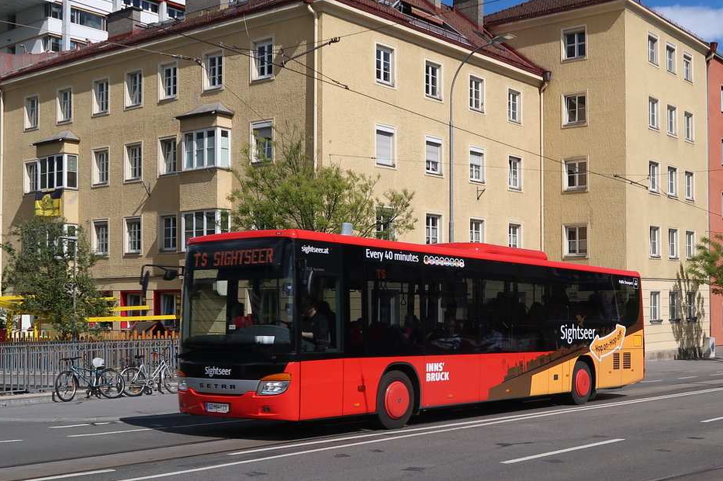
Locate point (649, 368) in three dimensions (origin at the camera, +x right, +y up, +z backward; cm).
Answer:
(1099, -489, -3711)

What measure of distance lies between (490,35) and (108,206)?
19.3 m

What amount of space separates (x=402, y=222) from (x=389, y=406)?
1530 cm

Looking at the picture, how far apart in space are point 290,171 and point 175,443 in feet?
54.2

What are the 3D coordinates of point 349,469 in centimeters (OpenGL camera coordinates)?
(-13, -251, -1069)

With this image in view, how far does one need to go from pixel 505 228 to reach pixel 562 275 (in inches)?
866

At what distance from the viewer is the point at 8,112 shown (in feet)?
149

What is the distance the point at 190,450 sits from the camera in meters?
12.6

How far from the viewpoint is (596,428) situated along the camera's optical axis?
14.9m

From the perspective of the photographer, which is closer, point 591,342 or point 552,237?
point 591,342

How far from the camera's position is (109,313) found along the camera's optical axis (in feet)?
105

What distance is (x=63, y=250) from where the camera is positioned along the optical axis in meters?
30.3

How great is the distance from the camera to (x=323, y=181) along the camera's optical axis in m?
27.1

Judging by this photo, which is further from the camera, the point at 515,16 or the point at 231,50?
the point at 515,16

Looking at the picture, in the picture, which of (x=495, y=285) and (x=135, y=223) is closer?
(x=495, y=285)

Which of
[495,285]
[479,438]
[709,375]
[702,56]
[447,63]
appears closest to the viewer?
[479,438]

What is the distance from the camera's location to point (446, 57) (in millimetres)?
38460

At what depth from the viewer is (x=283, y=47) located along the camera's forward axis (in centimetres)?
3383

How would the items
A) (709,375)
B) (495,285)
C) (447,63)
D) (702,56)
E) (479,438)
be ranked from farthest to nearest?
(702,56) → (447,63) → (709,375) → (495,285) → (479,438)

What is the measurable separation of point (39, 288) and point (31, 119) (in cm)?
1779

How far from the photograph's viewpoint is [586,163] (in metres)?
42.5

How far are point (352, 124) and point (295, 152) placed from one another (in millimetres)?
5414

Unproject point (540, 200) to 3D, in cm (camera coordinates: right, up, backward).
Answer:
(804, 180, -4359)
